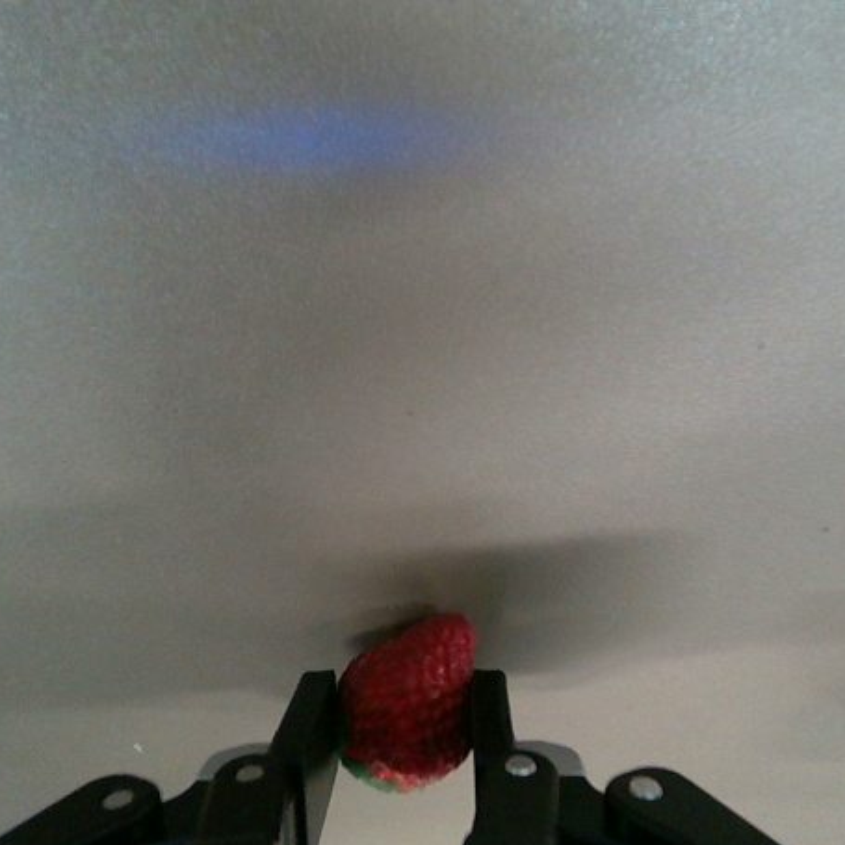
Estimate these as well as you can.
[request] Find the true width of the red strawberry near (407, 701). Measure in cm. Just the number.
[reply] 2.7
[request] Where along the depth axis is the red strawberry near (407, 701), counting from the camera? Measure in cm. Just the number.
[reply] 14.2
